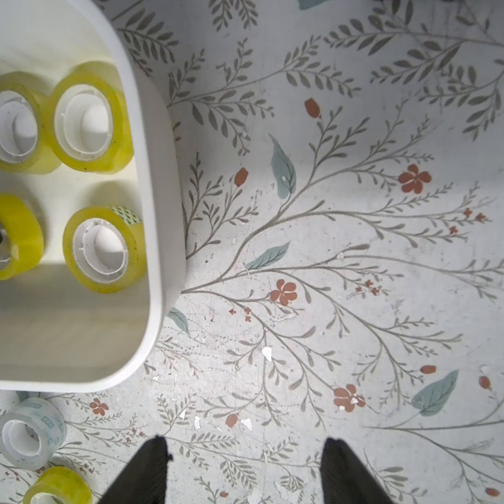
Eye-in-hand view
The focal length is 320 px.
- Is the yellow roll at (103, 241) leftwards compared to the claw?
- Yes.
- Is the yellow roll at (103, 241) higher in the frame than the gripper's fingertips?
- Yes.
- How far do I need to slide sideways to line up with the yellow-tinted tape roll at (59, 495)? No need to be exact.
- 0.15 m left.
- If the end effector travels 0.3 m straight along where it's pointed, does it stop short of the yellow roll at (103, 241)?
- No.
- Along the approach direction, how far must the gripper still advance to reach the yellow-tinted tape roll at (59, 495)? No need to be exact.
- 0.08 m.
